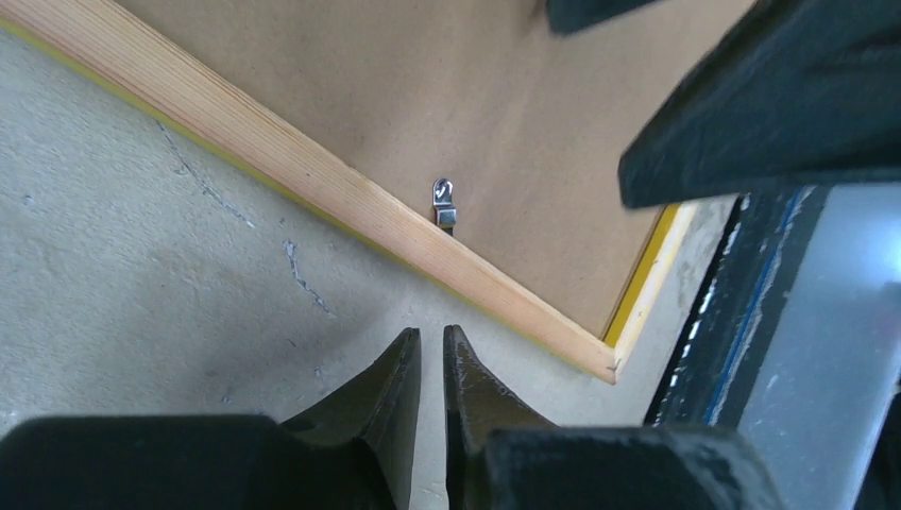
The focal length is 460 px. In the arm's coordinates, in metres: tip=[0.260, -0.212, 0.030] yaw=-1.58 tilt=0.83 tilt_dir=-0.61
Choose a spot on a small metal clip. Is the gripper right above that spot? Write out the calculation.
Small metal clip: pixel (442, 190)
Where the gripper would land: (402, 318)
Error right in the picture ≈ 0.012 m
Error up in the picture ≈ 0.046 m
Picture right, in the arm's axes = (cos(yaw), sin(yaw)) = (cos(-1.58), sin(-1.58)) = (-0.009, -1.000)
Picture up, in the arm's axes = (-sin(yaw), cos(yaw)) = (1.000, -0.009)
Move = error right * picture right + error up * picture up = 0.012 * (-0.009, -1.000) + 0.046 * (1.000, -0.009) = (0.046, -0.012) m
New position = tip + move = (0.260, -0.212) + (0.046, -0.012) = (0.306, -0.224) m
Distance to move = sqrt(0.046^2 + (-0.012)^2) = 0.048 m
Lined up (within 0.02 m)? 0.048 >= 0.02, so no
